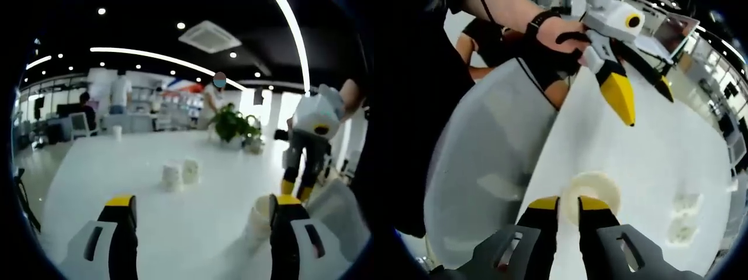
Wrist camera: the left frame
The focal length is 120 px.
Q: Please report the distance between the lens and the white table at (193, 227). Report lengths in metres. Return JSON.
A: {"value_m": 0.231}
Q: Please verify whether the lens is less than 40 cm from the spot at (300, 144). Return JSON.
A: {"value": true}
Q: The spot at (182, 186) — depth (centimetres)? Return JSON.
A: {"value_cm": 38.4}
